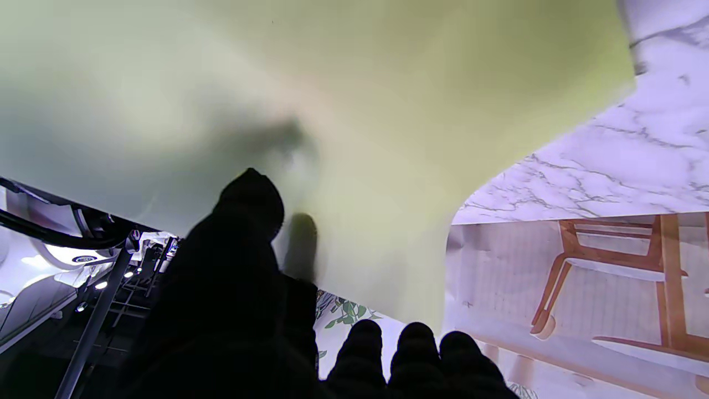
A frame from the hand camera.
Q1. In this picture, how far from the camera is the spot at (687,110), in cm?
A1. It's roughly 18.3 cm from the lens.

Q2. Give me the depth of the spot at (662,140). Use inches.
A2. Somewhere near 8.4 in.

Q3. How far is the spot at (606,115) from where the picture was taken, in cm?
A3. Approximately 20.8 cm.

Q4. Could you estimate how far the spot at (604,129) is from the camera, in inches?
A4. Around 8.7 in.

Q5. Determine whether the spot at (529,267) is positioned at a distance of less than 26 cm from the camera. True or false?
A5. False.

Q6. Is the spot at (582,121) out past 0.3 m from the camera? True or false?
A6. False.

